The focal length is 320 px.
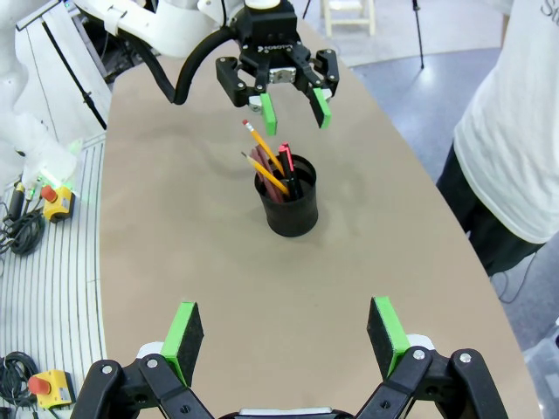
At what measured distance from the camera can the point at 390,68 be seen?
2143 mm

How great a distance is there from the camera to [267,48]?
33.8cm

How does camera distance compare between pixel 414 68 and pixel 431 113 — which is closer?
pixel 431 113

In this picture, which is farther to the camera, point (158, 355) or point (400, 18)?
point (400, 18)

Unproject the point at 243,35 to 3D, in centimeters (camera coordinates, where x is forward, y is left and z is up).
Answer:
(33.4, 4.4, 21.6)

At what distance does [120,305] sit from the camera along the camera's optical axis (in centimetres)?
46.0

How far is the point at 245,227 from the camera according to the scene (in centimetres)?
50.4

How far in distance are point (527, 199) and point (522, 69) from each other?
0.240m

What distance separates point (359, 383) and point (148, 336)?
0.312 metres

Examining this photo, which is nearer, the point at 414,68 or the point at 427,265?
the point at 427,265

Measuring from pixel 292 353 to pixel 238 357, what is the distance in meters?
0.074

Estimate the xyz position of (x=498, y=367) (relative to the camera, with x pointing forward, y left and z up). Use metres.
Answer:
(0.335, -0.308, -0.213)

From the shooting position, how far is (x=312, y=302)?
42.9cm

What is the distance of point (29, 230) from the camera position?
2.358 ft

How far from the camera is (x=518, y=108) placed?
0.396 meters

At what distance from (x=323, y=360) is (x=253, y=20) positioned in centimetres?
42.2

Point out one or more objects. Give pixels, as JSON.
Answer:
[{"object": "pen holder", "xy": [287, 203]}]

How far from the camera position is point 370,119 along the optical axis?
23.16 inches
